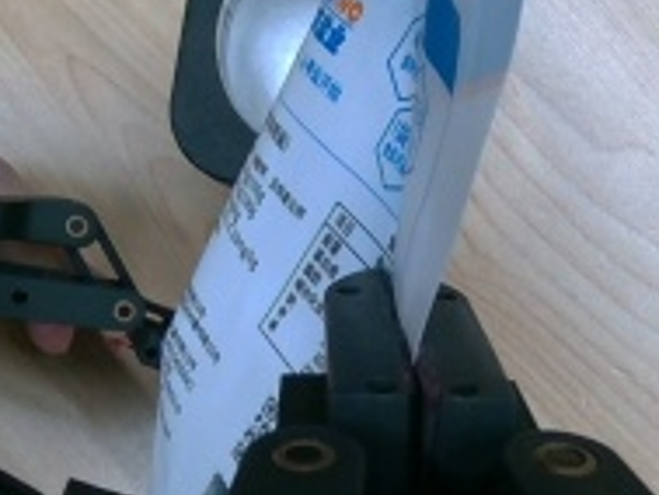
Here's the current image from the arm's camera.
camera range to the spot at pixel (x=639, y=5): 26.0 centimetres
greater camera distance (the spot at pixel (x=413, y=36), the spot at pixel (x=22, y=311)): The spot at pixel (x=22, y=311)
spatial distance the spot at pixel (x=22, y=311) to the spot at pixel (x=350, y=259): 8.4 centimetres
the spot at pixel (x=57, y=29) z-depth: 26.7 centimetres
